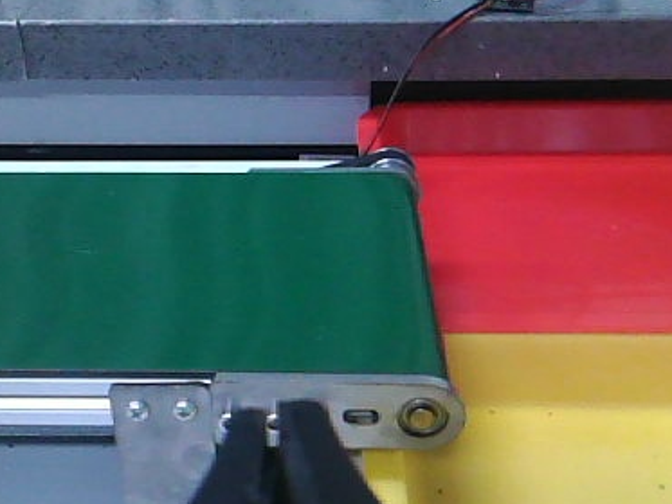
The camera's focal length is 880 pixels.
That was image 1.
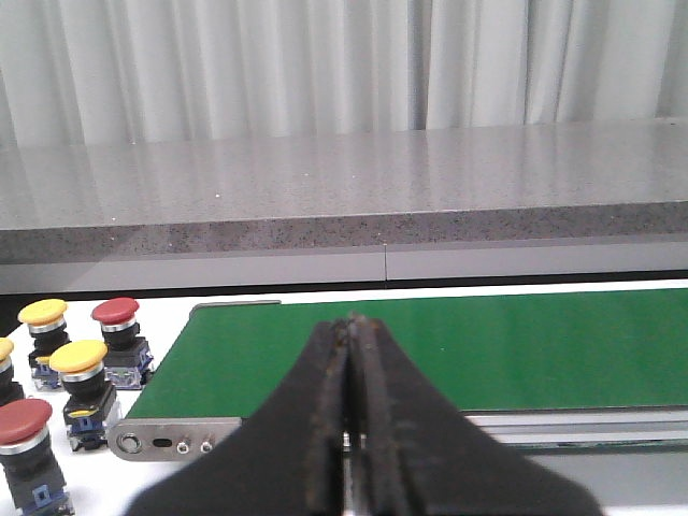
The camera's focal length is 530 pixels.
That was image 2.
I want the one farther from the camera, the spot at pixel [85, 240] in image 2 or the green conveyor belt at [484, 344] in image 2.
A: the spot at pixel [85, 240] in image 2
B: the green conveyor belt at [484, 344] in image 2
A
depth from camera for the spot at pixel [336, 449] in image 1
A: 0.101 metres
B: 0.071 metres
A
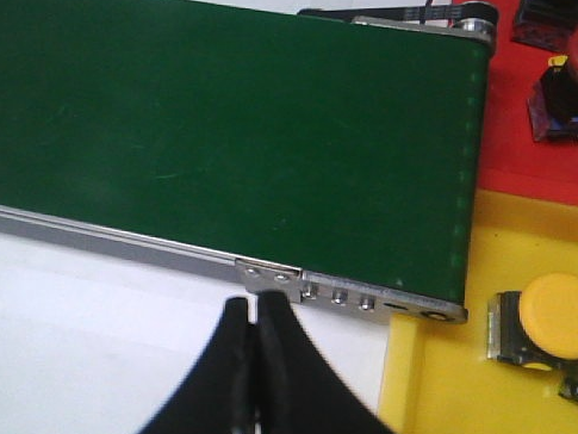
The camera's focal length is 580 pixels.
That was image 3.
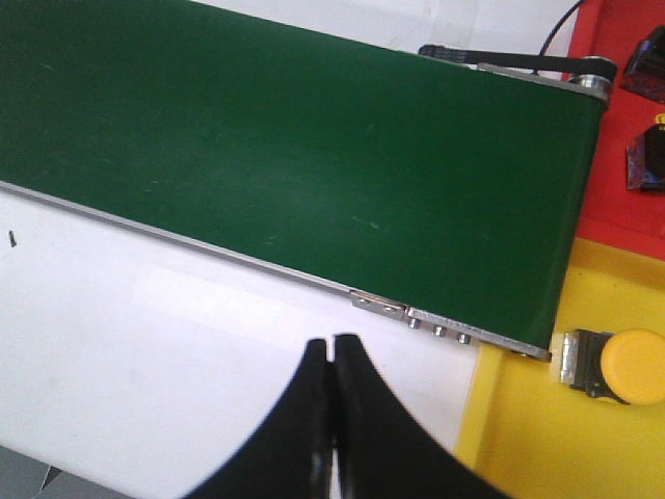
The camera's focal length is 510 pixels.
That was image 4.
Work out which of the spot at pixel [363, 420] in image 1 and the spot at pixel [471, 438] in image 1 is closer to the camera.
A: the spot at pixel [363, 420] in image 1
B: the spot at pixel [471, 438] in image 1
A
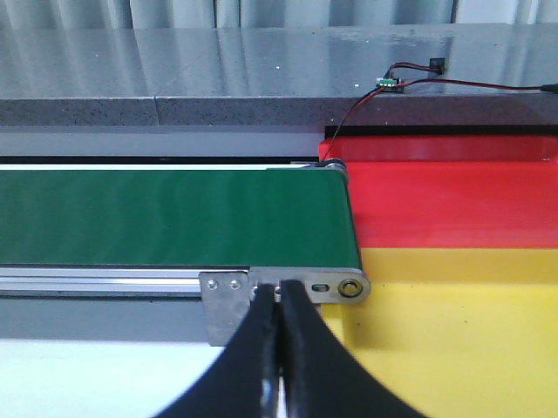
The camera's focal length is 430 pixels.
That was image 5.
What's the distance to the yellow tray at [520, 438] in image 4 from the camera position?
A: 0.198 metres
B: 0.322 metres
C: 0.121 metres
B
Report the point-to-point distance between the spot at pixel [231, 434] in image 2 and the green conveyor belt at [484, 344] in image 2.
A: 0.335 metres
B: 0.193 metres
A
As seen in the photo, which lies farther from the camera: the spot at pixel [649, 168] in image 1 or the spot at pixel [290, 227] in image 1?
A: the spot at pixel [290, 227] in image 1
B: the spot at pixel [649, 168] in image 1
B
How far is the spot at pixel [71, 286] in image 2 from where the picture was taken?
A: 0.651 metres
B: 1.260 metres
A
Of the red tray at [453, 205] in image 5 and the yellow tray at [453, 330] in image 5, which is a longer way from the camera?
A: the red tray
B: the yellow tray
A
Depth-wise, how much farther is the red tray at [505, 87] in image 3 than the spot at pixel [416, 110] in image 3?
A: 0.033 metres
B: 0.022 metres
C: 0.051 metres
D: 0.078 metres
D
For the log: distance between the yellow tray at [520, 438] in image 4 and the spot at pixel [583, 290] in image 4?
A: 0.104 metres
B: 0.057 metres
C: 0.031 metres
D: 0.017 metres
A
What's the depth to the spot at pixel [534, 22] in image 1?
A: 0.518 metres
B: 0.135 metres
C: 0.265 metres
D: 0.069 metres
A
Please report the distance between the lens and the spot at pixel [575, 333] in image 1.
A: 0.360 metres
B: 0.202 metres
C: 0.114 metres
A
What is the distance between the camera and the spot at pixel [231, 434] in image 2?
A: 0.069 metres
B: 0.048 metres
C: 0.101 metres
A
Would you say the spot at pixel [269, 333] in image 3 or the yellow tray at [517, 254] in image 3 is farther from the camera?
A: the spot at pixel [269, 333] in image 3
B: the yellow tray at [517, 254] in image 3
B
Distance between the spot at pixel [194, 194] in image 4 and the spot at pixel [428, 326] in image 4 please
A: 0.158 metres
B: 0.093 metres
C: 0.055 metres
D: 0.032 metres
A
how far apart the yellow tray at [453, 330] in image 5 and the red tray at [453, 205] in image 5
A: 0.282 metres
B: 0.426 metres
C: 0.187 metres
C
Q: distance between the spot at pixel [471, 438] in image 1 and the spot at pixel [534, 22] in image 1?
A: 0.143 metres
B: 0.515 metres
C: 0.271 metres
C
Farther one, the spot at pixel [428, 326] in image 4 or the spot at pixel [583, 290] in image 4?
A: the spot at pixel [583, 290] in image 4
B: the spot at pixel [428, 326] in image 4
A
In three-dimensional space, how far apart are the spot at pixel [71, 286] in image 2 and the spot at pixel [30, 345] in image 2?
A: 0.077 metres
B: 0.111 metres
B
